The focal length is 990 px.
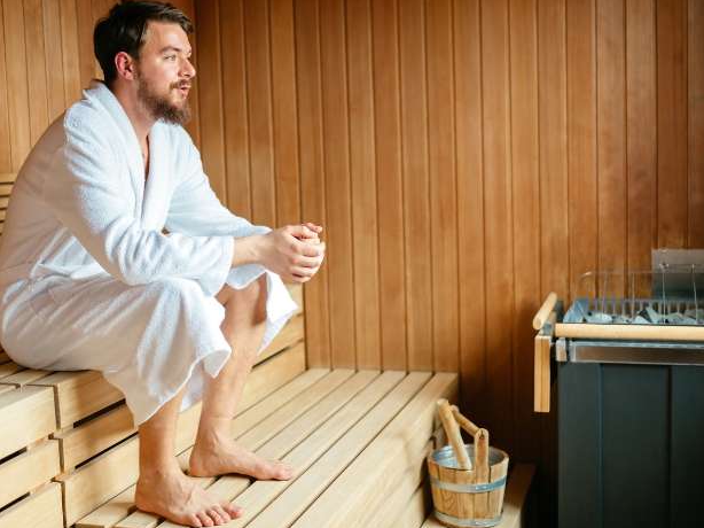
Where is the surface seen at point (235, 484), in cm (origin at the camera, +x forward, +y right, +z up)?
(246, -28, -54)

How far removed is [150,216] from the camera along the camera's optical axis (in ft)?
8.46

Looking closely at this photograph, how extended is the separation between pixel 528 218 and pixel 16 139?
170cm

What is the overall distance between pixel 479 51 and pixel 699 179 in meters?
0.86

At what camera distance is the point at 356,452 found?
2736 millimetres

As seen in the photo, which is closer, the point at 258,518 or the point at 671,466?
the point at 258,518

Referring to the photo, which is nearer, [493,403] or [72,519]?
[72,519]

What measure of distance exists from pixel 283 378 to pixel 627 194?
135 cm

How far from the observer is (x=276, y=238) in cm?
238

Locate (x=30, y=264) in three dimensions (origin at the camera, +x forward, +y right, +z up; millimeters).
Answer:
(2468, -789, -1)

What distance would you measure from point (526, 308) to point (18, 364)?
5.67 feet

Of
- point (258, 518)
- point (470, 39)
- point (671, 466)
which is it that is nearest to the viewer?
point (258, 518)

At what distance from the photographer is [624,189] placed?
3321 mm

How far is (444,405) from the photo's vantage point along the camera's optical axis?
10.2 feet

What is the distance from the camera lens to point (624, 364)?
9.42ft

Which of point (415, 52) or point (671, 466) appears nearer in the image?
point (671, 466)

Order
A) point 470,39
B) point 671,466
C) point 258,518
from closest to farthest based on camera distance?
point 258,518 < point 671,466 < point 470,39

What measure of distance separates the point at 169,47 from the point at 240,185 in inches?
48.8

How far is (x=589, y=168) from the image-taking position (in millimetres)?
3348

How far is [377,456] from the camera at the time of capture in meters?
2.70

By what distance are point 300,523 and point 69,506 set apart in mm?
523

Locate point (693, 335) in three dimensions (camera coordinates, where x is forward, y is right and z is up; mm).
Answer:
(2783, 963, -203)

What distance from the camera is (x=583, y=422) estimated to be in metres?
2.91
